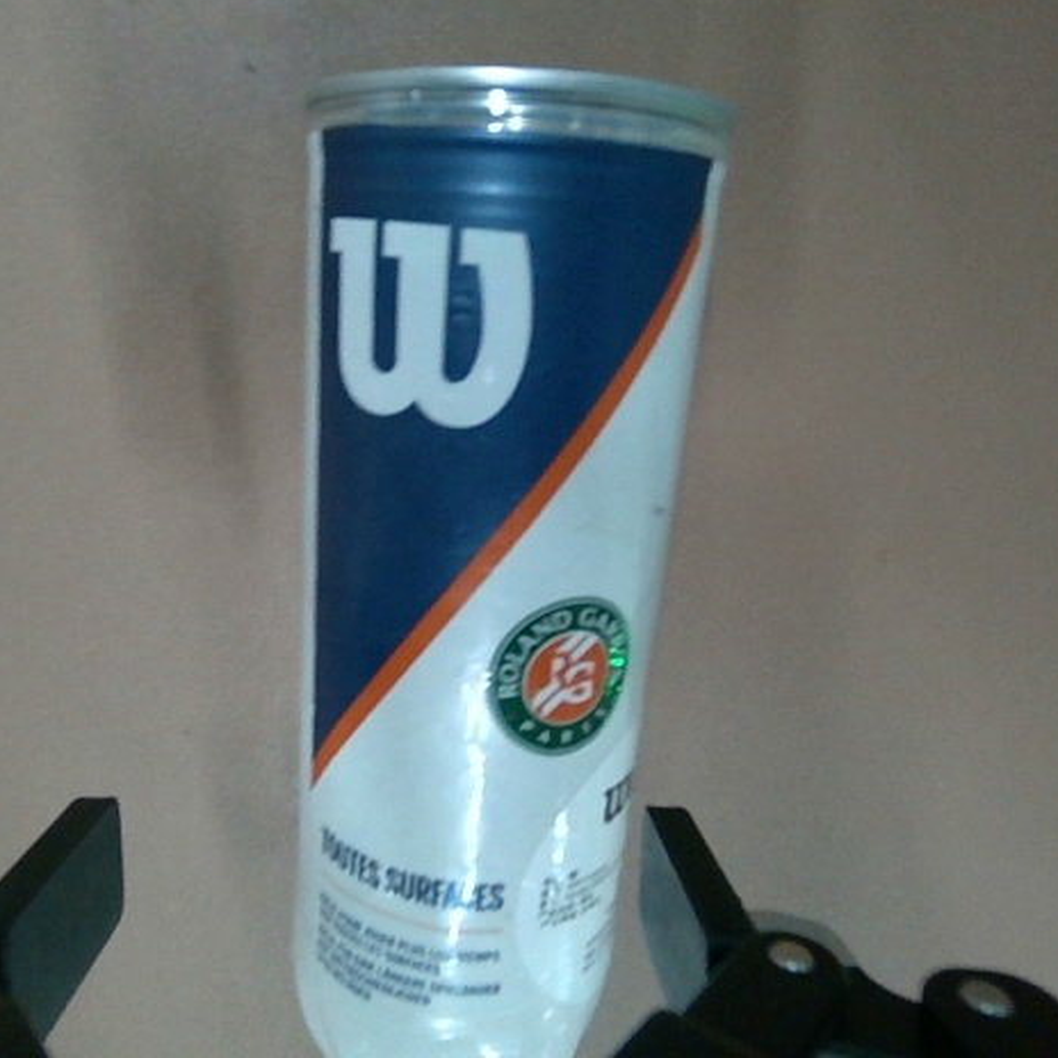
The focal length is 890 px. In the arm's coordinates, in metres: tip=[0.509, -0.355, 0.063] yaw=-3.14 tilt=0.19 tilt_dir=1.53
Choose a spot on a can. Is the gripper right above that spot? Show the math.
Can: pixel (514, 220)
Where the gripper would land: (383, 848)
Gap right in the picture ≈ 0.023 m
Gap up in the picture ≈ 0.111 m
Picture right, in the arm's axes = (cos(yaw), sin(yaw)) = (cos(-3.14), sin(-3.14)) = (-1.000, -0.002)
Picture up, in the arm's axes = (-sin(yaw), cos(yaw)) = (0.002, -1.000)
Move = gap right × picture right + gap up × picture up = 0.023 × (-1.000, -0.002) + 0.111 × (0.002, -1.000) = (-0.023, -0.111) m
New position = tip + move = (0.509, -0.355) + (-0.023, -0.111) = (0.486, -0.466) m
Distance to move = √((-0.023)² + (-0.111)²) = 0.113 m
Lined up (within 0.02 m)? 0.113 ≥ 0.02, so no
